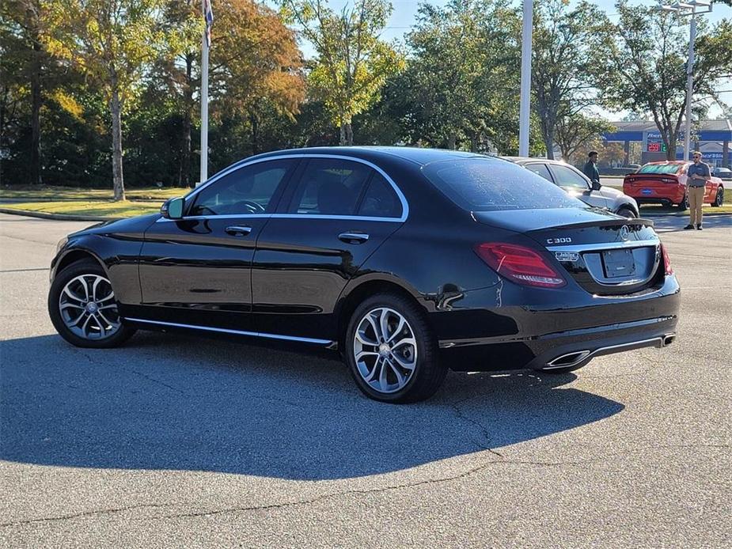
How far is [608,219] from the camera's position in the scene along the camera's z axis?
577 cm

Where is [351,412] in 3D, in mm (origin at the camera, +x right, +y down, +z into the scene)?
(-86, 831, 5504)

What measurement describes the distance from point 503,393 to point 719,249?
12.3 meters

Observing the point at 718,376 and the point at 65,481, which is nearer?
the point at 65,481

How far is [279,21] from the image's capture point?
42.0 meters

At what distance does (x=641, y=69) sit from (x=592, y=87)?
11.5 feet

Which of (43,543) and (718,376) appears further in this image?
(718,376)

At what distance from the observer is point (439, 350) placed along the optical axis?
549cm

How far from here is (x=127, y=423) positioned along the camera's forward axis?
5223 millimetres

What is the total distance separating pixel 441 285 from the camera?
5.45m

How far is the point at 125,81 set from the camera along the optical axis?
29219 millimetres

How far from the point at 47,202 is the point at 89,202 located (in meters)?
1.59

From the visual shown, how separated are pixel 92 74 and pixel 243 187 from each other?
24.6m

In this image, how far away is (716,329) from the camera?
827 cm

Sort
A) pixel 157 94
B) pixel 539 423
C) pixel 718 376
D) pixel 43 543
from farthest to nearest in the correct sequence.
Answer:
pixel 157 94 > pixel 718 376 > pixel 539 423 > pixel 43 543

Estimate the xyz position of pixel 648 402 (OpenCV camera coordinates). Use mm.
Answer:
(1776, 803, 5750)

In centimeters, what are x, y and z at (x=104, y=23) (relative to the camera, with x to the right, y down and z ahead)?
(-802, -769, 2802)

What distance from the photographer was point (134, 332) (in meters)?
7.42

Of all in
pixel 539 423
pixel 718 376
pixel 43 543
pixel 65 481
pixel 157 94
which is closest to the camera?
pixel 43 543

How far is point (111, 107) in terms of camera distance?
30422 mm

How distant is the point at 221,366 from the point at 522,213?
2.54m

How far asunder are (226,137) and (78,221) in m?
26.3

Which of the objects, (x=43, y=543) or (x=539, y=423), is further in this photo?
(x=539, y=423)
